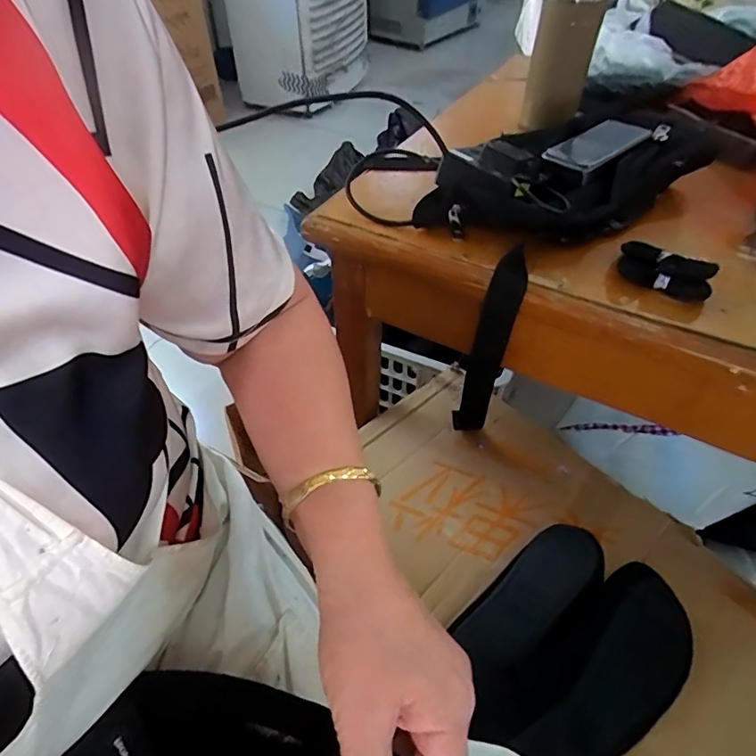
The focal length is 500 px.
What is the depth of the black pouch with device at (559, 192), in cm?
48.7
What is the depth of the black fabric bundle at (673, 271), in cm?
41.9
